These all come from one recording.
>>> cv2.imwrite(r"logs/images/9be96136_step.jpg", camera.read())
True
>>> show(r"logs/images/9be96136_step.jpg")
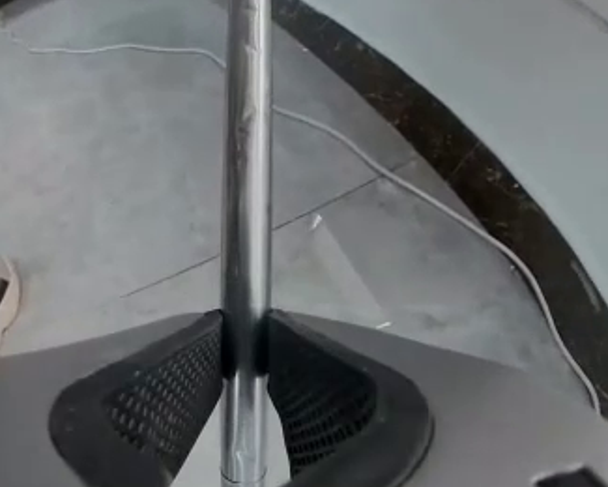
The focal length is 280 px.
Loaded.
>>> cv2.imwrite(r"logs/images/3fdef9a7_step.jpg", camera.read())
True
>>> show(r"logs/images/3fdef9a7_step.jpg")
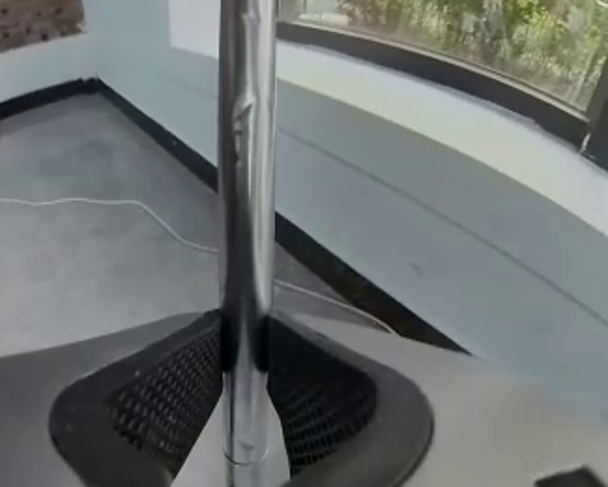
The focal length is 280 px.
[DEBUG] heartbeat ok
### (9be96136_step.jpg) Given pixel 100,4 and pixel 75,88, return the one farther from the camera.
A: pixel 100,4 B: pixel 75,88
A

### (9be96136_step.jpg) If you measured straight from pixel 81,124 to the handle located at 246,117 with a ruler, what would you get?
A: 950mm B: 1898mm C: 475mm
C

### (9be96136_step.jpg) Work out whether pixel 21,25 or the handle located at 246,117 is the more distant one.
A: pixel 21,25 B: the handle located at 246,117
A

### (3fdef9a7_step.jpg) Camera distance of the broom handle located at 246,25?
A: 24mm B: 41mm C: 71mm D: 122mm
C

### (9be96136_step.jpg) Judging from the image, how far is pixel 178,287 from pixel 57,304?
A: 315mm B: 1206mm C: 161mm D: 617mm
C

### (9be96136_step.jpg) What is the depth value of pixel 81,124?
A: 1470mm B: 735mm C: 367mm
C

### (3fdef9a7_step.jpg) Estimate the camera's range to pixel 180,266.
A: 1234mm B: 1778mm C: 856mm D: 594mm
D

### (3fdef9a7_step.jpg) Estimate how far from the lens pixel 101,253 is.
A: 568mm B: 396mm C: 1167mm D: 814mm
A

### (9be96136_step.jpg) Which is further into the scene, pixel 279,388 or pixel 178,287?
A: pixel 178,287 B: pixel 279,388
A

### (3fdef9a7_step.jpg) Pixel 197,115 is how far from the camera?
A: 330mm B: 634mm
B

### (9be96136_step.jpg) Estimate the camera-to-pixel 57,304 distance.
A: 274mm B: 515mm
A

